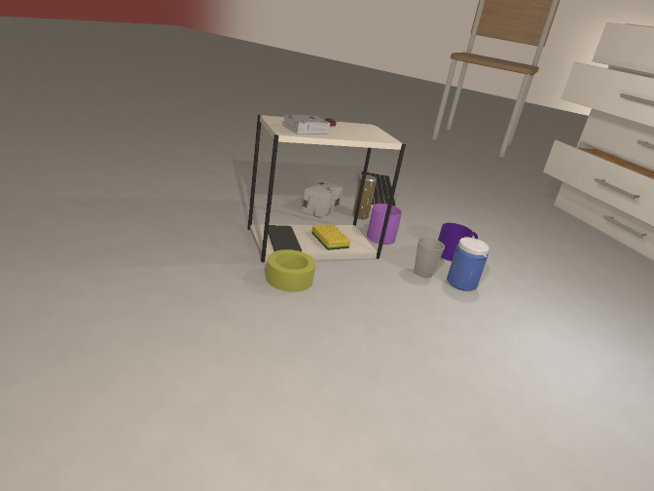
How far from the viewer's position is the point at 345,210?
5.139 feet

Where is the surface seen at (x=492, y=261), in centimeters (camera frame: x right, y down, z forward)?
(48.5, 4.7, 139.7)

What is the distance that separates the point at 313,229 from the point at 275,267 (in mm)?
279

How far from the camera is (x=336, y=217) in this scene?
1505 millimetres

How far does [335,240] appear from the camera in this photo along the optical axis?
1.271 meters

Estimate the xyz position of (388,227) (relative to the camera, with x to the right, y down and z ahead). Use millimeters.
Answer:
(176, -51, 1361)

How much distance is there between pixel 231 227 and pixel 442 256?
600 millimetres

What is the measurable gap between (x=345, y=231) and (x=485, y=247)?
0.400m

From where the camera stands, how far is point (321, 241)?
1.293 metres

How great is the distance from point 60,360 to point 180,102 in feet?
6.642

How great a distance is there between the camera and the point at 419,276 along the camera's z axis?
124.5 centimetres

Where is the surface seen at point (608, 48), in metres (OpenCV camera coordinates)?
(0.956, -0.668, 1.618)

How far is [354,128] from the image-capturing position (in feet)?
4.045

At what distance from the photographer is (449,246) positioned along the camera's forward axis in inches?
52.83

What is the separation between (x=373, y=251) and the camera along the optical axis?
1.300m

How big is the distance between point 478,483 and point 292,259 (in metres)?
0.630

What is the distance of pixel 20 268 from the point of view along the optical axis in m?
1.008
